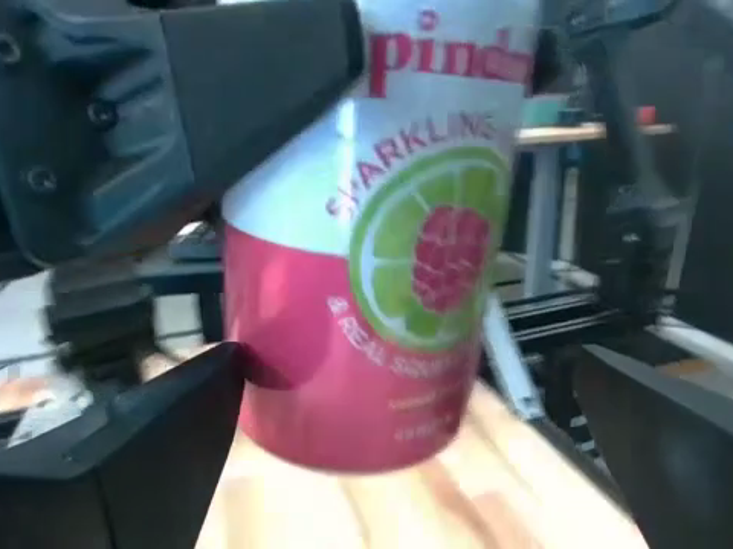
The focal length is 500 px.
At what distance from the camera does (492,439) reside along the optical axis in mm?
442

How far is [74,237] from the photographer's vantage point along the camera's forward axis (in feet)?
0.300

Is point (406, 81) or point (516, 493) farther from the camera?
point (516, 493)

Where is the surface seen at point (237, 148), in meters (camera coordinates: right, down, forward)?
(-0.021, -0.020, 0.079)

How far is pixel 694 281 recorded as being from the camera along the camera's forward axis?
1.734 meters

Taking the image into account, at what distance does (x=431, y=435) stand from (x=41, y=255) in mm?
86

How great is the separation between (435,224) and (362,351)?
0.029m

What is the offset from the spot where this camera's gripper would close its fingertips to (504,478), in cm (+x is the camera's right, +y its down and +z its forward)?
(10.1, 14.4, 28.6)

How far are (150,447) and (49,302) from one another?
402mm

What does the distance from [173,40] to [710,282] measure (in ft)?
6.638

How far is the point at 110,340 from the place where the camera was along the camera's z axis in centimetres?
42.4

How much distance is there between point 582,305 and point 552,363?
0.106 meters

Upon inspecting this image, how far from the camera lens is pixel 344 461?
10.6 centimetres

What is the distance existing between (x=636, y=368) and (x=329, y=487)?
0.350m

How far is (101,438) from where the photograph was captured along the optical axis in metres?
0.064

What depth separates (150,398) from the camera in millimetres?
76

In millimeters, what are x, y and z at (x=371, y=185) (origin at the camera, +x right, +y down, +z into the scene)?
(1, -16, 88)

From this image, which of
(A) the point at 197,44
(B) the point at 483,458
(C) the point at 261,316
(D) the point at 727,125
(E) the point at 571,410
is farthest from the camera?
(D) the point at 727,125

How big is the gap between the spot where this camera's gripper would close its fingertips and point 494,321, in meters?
0.423

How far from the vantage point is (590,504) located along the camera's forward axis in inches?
14.39

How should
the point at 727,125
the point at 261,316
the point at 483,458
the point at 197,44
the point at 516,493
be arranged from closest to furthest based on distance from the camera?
1. the point at 197,44
2. the point at 261,316
3. the point at 516,493
4. the point at 483,458
5. the point at 727,125

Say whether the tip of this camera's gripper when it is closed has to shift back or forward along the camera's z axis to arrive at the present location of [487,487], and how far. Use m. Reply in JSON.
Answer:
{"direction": "forward", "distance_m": 0.278}

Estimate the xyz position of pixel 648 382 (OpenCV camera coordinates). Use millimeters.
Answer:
(48, 18, 84)

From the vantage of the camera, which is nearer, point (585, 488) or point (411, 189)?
point (411, 189)

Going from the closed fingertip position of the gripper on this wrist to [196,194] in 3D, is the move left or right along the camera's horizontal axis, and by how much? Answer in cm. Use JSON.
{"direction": "left", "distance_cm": 3.8}

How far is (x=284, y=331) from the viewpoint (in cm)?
10.0

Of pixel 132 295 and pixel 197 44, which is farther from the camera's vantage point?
pixel 132 295
